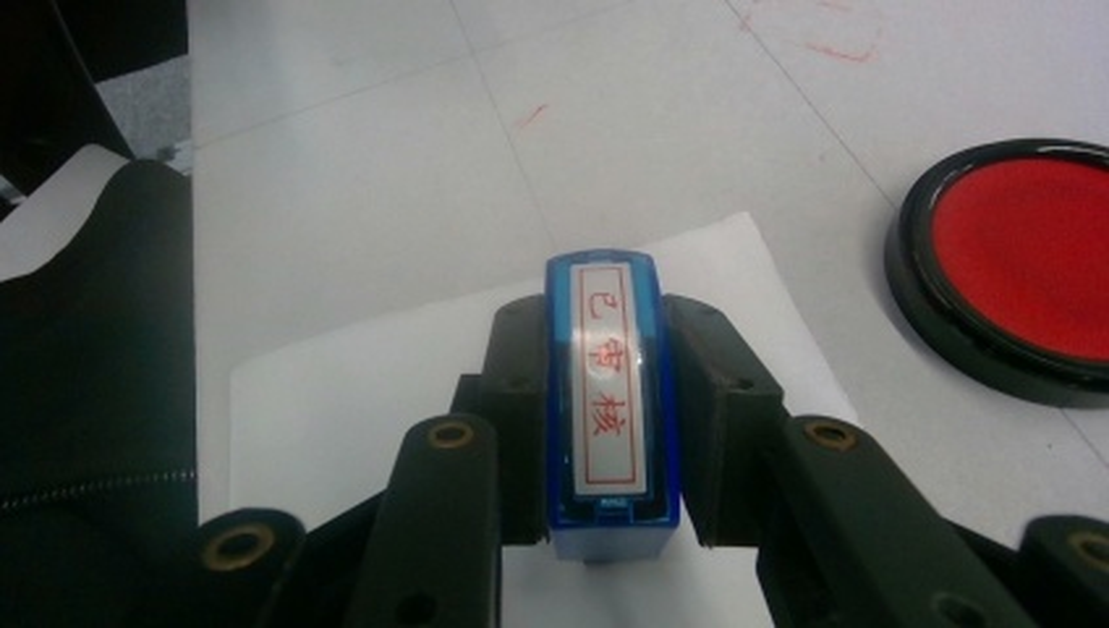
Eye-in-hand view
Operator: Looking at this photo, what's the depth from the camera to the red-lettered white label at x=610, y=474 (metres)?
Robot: 0.080
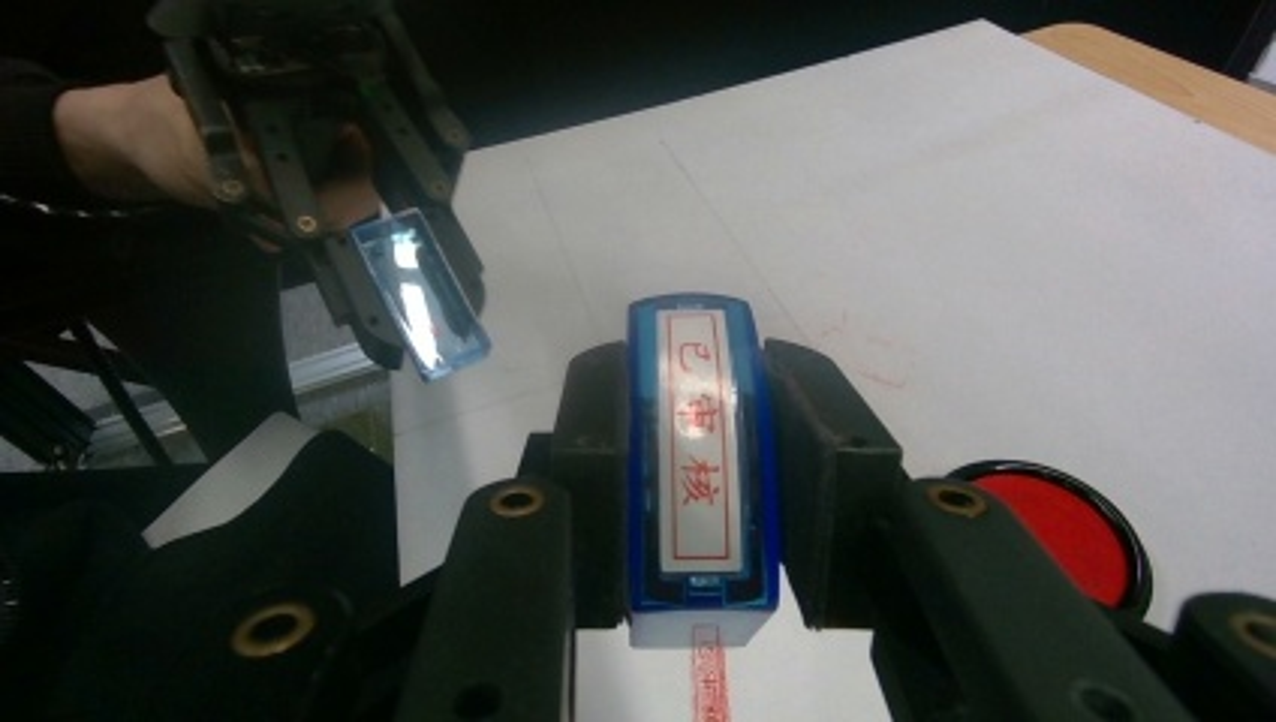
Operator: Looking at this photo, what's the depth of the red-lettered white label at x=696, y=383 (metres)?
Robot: 0.092
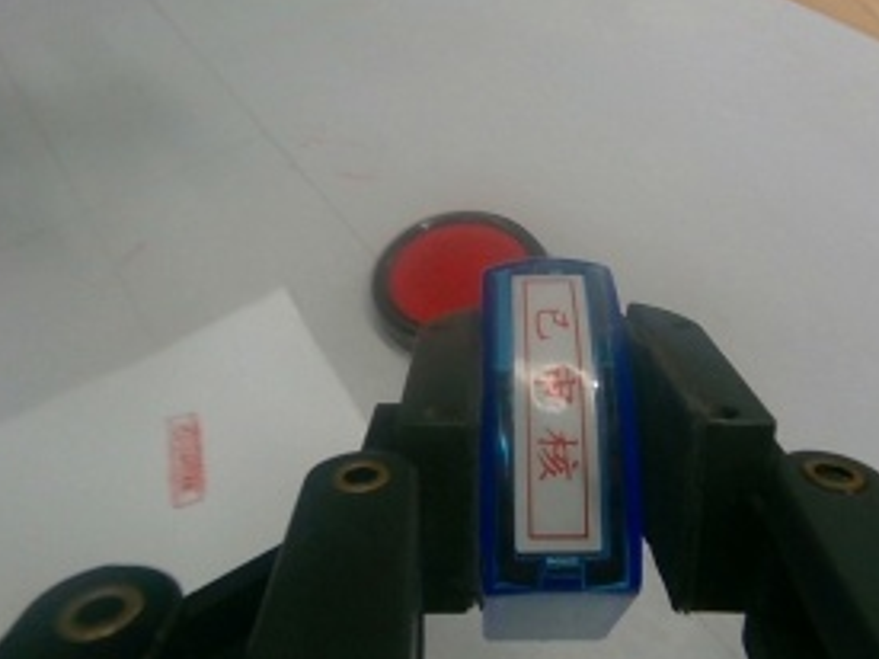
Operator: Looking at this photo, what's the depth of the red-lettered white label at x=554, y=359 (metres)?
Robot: 0.091
